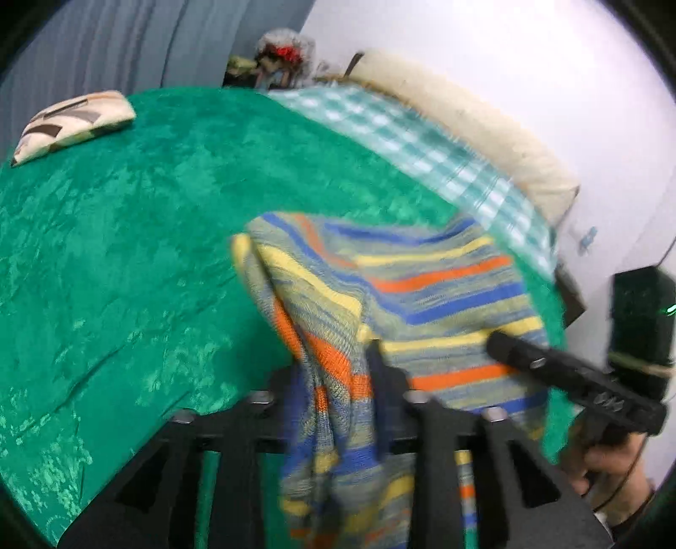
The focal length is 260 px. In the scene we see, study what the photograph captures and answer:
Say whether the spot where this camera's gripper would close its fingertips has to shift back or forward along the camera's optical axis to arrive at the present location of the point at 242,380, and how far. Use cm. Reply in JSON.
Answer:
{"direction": "forward", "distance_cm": 6.9}

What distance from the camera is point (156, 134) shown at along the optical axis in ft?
1.37

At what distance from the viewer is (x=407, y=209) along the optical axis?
573 mm

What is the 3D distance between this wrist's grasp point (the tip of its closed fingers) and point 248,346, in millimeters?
125

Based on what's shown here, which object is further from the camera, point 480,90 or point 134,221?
point 480,90

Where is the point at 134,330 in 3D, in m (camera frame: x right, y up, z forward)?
(-0.181, -0.047, 0.178)

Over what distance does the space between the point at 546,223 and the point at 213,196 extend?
1492 millimetres

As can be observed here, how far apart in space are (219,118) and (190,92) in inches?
17.07

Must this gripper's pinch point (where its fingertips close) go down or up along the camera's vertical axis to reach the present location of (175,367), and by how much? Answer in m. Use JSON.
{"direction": "down", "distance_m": 0.041}

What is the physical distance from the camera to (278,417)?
2.93 inches

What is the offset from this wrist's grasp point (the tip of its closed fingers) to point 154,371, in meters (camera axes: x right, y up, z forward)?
(-0.152, -0.043, 0.038)

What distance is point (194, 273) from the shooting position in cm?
24.2

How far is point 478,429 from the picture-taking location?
0.06 metres

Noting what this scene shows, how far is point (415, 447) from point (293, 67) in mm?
2373

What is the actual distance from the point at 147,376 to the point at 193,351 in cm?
5.1

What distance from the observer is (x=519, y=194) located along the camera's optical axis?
106.3 centimetres

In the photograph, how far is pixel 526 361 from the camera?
0.421ft

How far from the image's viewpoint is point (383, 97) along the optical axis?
4.088 ft

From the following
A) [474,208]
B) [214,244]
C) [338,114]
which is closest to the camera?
[214,244]

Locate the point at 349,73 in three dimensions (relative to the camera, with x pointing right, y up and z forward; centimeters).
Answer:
(9.6, 145.7, 140.4)

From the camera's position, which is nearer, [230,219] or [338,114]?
[230,219]

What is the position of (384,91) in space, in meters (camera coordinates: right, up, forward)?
(0.300, 1.163, 1.272)

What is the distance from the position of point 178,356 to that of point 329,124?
1158 mm

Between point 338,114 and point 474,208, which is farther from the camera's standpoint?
point 338,114

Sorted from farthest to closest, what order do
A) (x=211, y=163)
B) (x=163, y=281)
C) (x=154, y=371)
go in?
(x=211, y=163), (x=163, y=281), (x=154, y=371)

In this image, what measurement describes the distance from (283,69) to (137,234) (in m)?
2.14

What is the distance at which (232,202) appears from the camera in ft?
1.12
